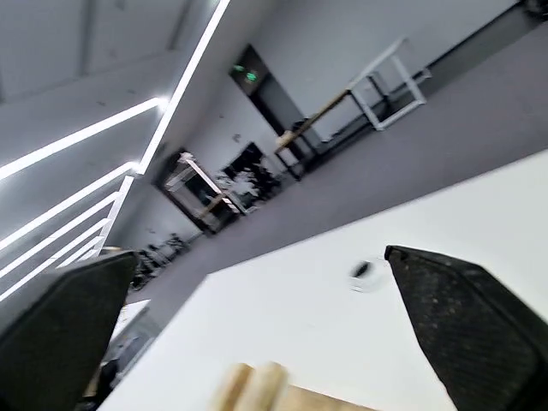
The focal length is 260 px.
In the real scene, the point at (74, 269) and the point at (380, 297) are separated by 30.1 cm, point to point.
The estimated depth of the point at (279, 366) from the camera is 32.7 cm.
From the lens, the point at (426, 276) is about 7.4 cm away.
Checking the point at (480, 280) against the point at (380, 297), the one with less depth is the point at (480, 280).
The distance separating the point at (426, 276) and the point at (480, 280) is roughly 1.4 cm.
